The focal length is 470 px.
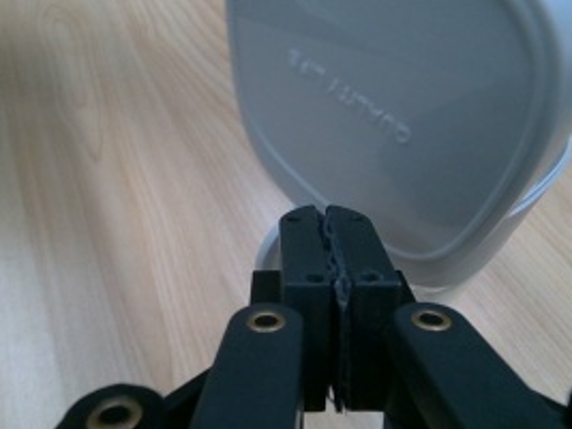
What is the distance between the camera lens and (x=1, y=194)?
0.807 ft

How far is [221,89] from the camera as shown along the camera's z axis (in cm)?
31.3

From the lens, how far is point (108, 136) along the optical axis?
278 mm

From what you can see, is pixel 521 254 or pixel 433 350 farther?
pixel 521 254

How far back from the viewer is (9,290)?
0.214 metres

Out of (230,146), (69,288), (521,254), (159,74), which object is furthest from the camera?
(159,74)

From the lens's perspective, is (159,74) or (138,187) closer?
(138,187)

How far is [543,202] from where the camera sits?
0.895ft

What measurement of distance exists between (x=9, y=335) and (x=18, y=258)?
0.132ft

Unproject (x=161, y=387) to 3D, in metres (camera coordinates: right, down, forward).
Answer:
(-0.052, 0.072, 0.193)

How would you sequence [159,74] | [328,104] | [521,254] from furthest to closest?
[159,74], [521,254], [328,104]

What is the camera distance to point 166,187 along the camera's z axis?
0.258 metres

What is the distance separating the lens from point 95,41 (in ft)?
1.090

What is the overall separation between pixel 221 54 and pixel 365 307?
0.972 ft

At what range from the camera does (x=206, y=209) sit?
0.824 ft

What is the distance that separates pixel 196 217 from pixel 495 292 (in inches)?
6.23

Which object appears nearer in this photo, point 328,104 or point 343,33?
point 343,33

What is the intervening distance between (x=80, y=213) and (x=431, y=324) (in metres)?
0.218

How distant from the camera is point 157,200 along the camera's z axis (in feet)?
0.826

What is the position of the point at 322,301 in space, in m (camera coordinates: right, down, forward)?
(0.006, 0.015, 0.079)

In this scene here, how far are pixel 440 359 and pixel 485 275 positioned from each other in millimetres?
198

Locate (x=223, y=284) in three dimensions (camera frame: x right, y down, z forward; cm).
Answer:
(-3.0, 3.3, 22.5)

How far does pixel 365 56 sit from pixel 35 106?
258 millimetres
